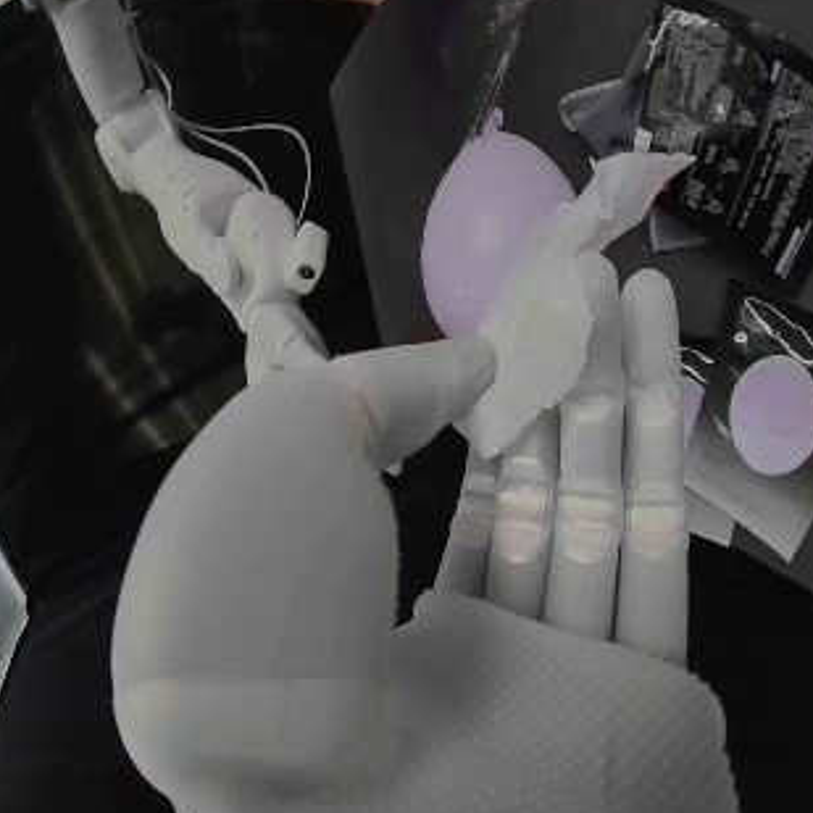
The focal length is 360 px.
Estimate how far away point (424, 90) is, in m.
0.425
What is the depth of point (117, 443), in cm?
95.7
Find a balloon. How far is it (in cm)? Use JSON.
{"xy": [485, 230], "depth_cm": 25.2}
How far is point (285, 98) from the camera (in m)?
1.006
